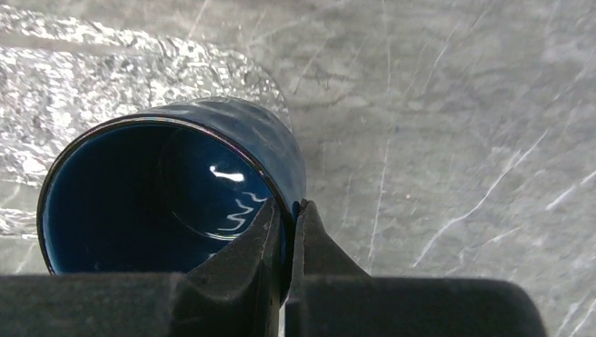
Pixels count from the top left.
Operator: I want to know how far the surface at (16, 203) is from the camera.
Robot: 28.3 cm
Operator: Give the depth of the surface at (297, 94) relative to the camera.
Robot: 26.0 cm
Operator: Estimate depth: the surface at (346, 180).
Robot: 27.5 cm
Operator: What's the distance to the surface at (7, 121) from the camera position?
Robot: 26.6 cm
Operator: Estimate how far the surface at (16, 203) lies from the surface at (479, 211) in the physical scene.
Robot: 33.0 cm
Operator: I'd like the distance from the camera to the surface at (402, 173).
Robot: 27.3 cm
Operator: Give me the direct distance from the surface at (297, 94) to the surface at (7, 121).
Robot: 19.6 cm
